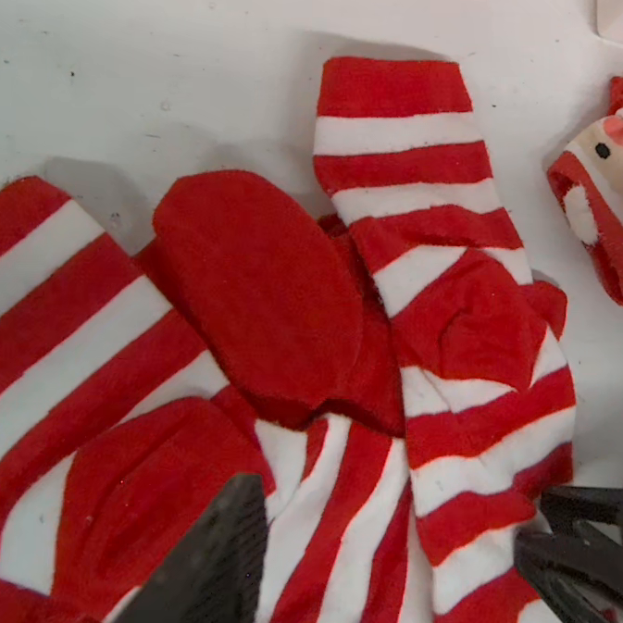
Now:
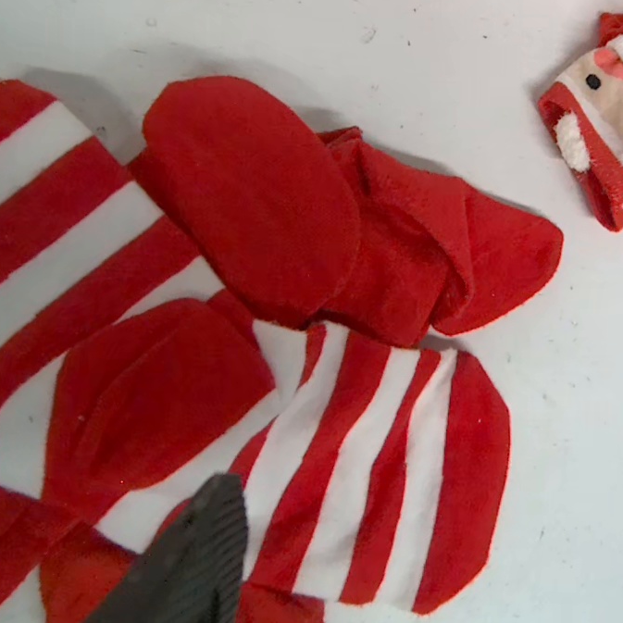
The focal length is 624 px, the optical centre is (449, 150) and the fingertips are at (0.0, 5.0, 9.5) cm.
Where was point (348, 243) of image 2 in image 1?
[350, 335]
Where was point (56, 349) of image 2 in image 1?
[67, 447]
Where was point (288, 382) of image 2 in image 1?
[288, 483]
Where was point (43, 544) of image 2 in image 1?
out of view
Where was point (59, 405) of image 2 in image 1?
[69, 505]
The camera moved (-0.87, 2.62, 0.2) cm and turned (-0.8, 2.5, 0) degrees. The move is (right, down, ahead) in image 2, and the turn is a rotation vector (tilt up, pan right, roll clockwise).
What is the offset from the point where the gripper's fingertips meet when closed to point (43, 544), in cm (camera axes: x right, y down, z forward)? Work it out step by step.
In image 1: out of view, so can't triangulate
Depth by eye ≈ 17.4 cm
Right of the camera ≈ -11.3 cm
Down from the camera ≈ 10.3 cm
Offset = (right, down, depth) − fingertips = (-11.3, 10.3, 17.4) − (0.0, 5.0, 9.5) = (-11.3, 5.3, 7.9) cm
Between the fingers? no
